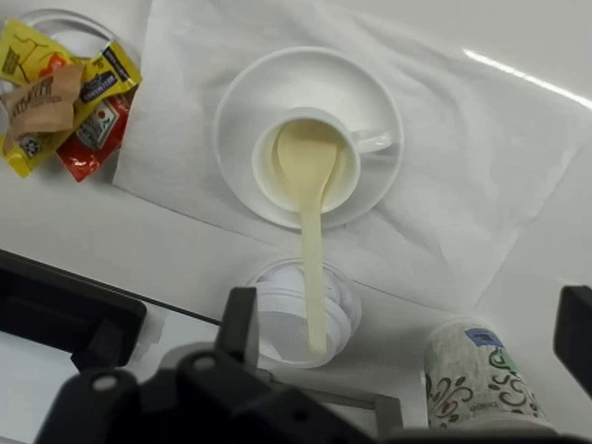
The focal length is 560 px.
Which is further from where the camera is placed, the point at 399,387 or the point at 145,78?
the point at 399,387

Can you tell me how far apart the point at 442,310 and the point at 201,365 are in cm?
33.1

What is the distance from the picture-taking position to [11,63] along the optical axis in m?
0.330

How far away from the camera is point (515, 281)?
0.403m

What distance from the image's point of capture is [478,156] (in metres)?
0.362

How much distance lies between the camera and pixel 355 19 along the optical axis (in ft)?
1.084

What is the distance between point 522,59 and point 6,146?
30.9 cm

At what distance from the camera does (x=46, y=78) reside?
32.7 centimetres

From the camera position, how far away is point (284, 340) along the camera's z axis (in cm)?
40.3

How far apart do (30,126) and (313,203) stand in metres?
0.163

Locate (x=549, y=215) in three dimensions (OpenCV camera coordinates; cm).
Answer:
(17.2, -0.4, 37.8)

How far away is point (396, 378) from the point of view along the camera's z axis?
0.451 m

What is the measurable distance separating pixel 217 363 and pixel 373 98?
0.846ft

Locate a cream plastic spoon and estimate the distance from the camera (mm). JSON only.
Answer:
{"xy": [313, 277], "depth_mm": 337}

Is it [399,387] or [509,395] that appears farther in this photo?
[399,387]

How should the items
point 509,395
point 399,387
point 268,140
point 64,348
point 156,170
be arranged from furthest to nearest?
point 399,387 > point 64,348 > point 156,170 > point 509,395 > point 268,140

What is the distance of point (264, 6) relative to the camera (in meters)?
0.328

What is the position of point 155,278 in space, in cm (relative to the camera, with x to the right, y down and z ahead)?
(-10.5, 4.3, 41.9)

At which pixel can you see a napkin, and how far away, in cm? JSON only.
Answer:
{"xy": [462, 186], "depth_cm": 37.1}
